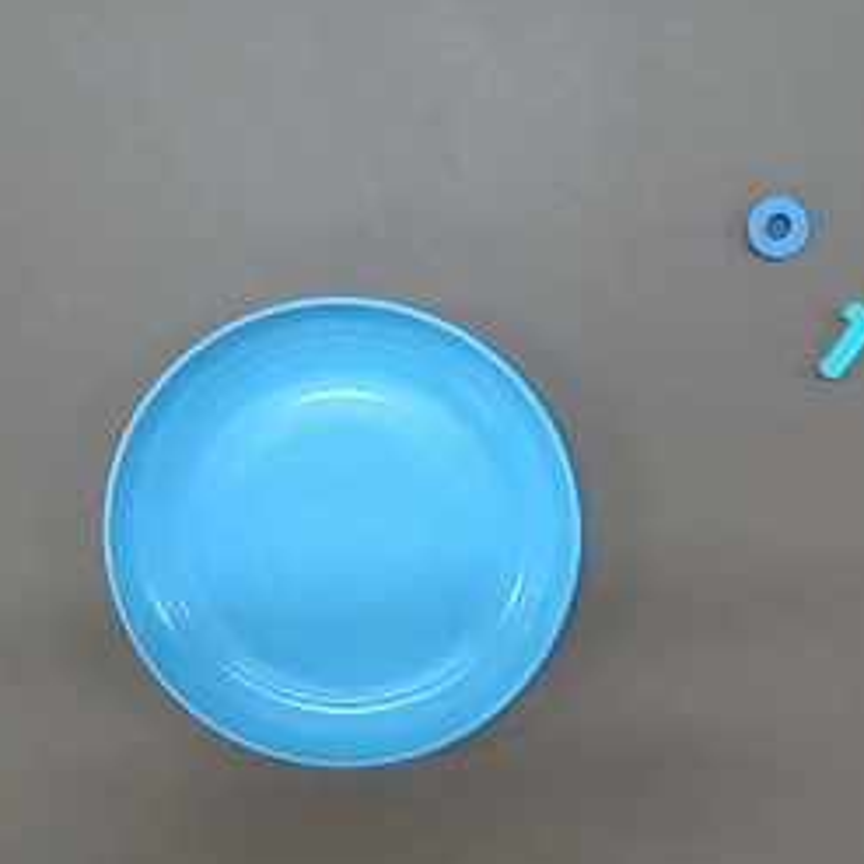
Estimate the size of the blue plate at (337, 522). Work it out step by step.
True size ≈ 19.7 cm
Opposite edges: (106, 531), (578, 531)
Size in pixels = 578 − 106 = 472 px
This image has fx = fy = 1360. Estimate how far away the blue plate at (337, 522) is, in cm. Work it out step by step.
Distance from the camera = focal length × true size / size in pixels = 1360 × 19.7 / 472 = 56.8 cm
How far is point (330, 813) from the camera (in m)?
0.606
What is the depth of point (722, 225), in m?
0.567
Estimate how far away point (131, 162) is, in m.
0.564
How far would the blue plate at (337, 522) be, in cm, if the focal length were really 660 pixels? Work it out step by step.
Distance from the camera = focal length × true size / size in pixels = 660 × 19.7 / 472 = 27.5 cm
